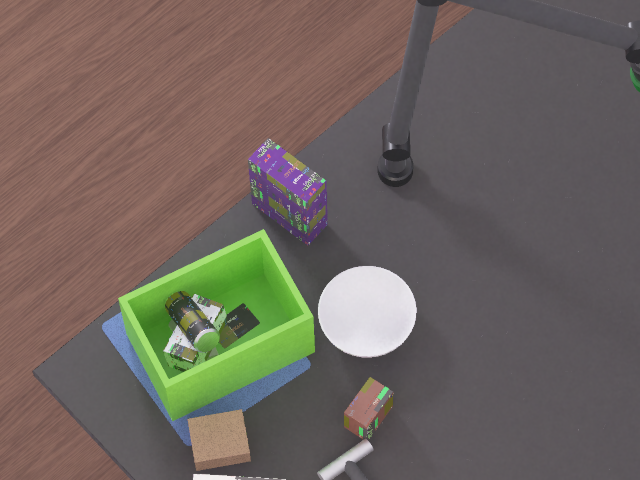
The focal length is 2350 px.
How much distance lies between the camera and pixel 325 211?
4497 mm

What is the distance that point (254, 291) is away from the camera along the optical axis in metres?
4.496

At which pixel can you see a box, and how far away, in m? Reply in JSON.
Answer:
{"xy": [368, 409], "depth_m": 4.312}

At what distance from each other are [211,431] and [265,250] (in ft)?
1.150

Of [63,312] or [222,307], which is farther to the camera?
[63,312]

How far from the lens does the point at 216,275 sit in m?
4.408

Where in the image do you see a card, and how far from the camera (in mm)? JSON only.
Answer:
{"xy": [237, 325], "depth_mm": 4466}

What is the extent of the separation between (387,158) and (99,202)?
1198mm

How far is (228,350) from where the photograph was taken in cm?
444.5

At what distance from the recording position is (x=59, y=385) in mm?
4426

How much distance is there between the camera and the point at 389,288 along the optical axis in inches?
176.07

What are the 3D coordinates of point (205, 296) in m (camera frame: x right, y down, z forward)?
(-0.218, 0.107, 4.465)

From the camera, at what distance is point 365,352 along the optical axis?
4424 millimetres

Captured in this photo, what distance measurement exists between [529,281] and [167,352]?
2.353 ft

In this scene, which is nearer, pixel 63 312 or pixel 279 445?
pixel 279 445

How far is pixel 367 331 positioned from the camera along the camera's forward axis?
4459mm

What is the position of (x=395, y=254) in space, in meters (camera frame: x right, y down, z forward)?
(0.146, 0.028, 4.530)

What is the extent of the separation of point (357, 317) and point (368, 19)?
4.601 ft

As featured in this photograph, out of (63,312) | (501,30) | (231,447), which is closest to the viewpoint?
(231,447)
